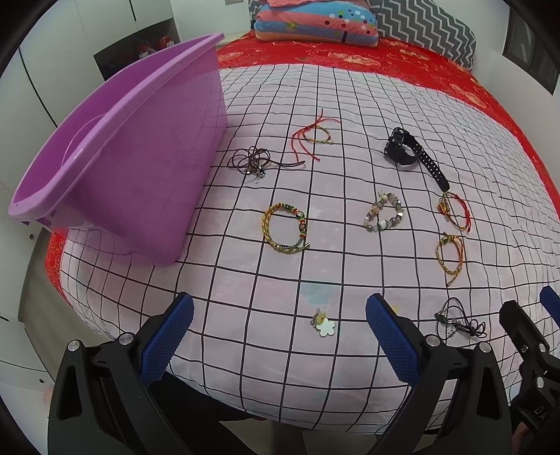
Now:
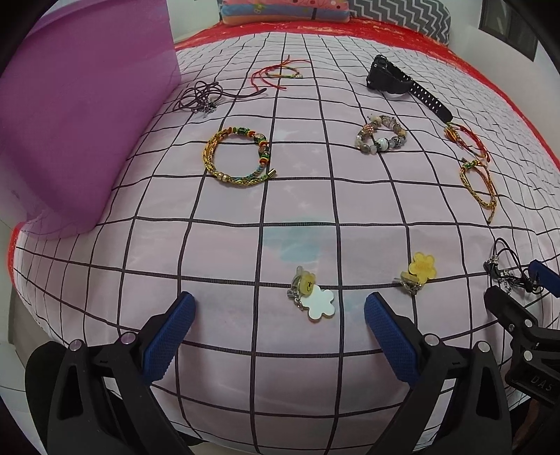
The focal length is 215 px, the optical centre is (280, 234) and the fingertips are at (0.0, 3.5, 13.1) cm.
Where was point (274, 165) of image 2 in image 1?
[308, 239]
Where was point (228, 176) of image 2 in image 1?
[280, 245]
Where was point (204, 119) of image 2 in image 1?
[256, 184]
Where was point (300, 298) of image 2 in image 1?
[316, 325]
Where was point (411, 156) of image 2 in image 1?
[401, 234]
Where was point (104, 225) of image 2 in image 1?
[184, 264]
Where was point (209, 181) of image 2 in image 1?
[266, 246]
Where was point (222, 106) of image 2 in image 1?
[270, 173]
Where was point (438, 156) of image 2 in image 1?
[422, 233]
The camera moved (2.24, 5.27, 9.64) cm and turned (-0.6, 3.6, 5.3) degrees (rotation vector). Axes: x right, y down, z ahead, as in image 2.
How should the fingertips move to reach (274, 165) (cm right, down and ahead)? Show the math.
Match in image 1: (308, 239)
Lens distortion: small
Corrected for the turn = (308, 239) rotated by (0.6, -3.6, -5.3) degrees = (295, 235)
Disparity in y = 235 − 165 = 70 px
Pixels from centre = 235 − 234 = 1 px
Depth = (focal length × move down − pixels from centre × move ahead) ÷ disparity = (215 × 5.27 − 1 × 9.64) ÷ 70 = (1133.05 − 9.64) ÷ 70 = 1123.41 ÷ 70 = 16.0 cm
Right of the camera ≈ -0.5 cm
Down from the camera ≈ -5.3 cm
From the fingertips = (right, down, depth) − fingertips = (-0.5, -5.3, 16.0) − (0.0, 3.5, 13.1) = (-0.5, -8.8, 2.9) cm
Is that point where the fingertips would close? no
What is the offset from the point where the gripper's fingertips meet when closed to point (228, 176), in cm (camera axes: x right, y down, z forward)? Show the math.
Match in image 1: (280, 245)
Lens distortion: small
Corrected for the turn = (280, 245) rotated by (0.6, -3.6, -5.3) degrees = (267, 243)
Disparity in y = 243 − 176 = 67 px
Pixels from centre = 243 − 234 = 9 px
Depth = (focal length × move down − pixels from centre × move ahead) ÷ disparity = (215 × 5.27 − 9 × 9.64) ÷ 67 = (1133.05 − 86.76) ÷ 67 = 1046.29 ÷ 67 = 15.6 cm
Right of the camera ≈ -3.9 cm
Down from the camera ≈ -4.4 cm
From the fingertips = (right, down, depth) − fingertips = (-3.9, -4.4, 15.6) − (0.0, 3.5, 13.1) = (-3.9, -7.9, 2.5) cm
Is that point where the fingertips would close? no
